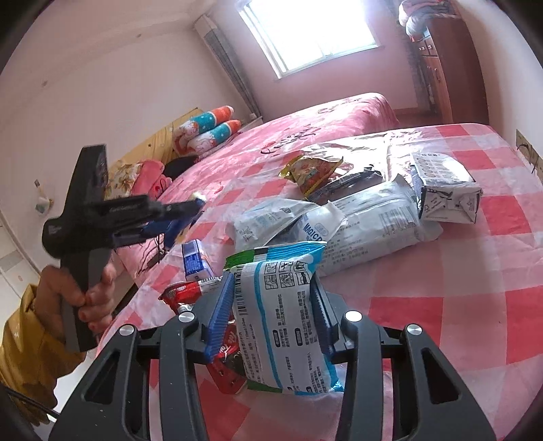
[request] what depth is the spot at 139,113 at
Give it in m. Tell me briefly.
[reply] Its depth is about 1.81 m.
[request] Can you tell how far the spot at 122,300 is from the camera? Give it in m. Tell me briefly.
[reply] Looks like 1.49 m.
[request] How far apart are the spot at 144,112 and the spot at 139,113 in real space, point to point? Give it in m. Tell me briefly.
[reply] Best guess: 0.07 m.
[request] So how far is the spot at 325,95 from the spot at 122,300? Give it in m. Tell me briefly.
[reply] About 3.21 m apart.
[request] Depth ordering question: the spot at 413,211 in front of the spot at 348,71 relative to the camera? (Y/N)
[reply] Y
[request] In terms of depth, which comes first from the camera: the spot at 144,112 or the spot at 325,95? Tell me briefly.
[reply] The closer one is the spot at 144,112.
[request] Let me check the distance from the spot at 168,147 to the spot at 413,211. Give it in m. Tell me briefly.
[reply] ~2.49 m
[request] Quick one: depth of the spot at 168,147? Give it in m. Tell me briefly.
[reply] 2.07 m or so.
